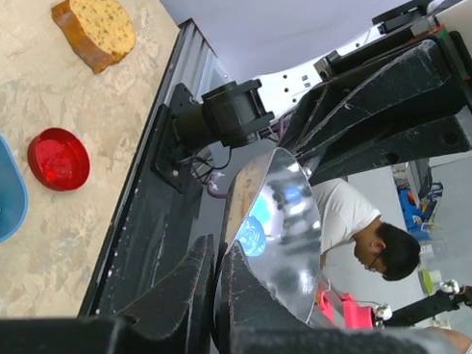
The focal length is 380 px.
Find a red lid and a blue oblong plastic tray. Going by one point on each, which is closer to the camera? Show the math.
Red lid: pixel (59, 161), depth ≈ 38.3 cm
Blue oblong plastic tray: pixel (6, 182), depth ≈ 29.7 cm
Compare the depths: 29.7 < 38.3
Closer to the camera: blue oblong plastic tray
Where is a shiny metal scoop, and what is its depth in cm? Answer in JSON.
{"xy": [277, 242], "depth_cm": 16.0}
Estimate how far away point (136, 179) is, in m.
0.482
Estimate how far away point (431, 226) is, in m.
2.547
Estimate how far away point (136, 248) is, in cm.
44.2
